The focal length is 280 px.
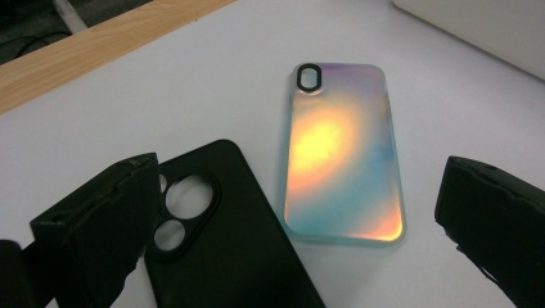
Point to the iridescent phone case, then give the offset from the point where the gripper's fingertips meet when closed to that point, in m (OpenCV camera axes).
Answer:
(345, 173), offset (0.039, 0.007, 0.076)

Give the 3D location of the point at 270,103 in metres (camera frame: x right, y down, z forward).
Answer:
(-0.001, -0.040, 0.221)

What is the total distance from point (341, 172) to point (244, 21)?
18.4 cm

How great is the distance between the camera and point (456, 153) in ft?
0.645

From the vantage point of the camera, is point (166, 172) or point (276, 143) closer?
point (166, 172)

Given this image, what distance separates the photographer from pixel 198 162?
18.3 centimetres

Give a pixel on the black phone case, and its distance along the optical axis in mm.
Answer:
(232, 244), 156 mm

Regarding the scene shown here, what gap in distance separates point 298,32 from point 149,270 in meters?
0.232

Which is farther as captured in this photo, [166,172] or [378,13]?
[378,13]

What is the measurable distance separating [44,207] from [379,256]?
211 millimetres

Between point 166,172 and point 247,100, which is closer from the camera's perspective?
point 166,172

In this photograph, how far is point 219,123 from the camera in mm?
210

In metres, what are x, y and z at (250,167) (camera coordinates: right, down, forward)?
(-0.015, 0.009, 0.192)

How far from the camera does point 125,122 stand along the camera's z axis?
0.212 meters

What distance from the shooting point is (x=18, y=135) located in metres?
0.205

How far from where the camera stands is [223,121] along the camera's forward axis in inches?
8.34

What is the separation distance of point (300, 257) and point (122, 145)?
146 mm

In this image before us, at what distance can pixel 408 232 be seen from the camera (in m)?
0.168

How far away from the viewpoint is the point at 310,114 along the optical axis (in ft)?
0.701
